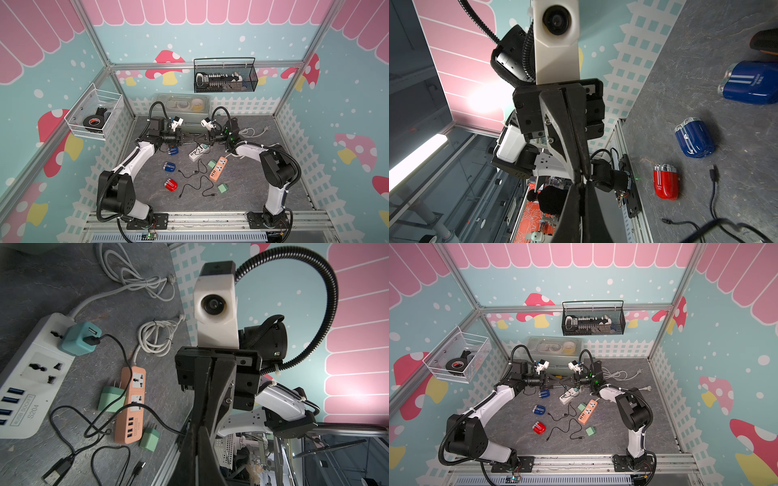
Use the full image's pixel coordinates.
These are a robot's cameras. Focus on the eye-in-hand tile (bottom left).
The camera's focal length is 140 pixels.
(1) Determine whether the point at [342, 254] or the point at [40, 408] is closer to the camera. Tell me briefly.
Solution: The point at [40, 408] sits closer.
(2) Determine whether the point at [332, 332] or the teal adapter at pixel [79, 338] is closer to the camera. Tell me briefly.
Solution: The teal adapter at pixel [79, 338] sits closer.
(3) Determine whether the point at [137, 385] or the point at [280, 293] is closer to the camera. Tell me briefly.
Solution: The point at [137, 385] sits closer.
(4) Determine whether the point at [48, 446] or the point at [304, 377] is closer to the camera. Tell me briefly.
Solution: The point at [48, 446] sits closer.
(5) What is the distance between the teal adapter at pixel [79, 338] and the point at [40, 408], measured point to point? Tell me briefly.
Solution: About 96 millimeters.
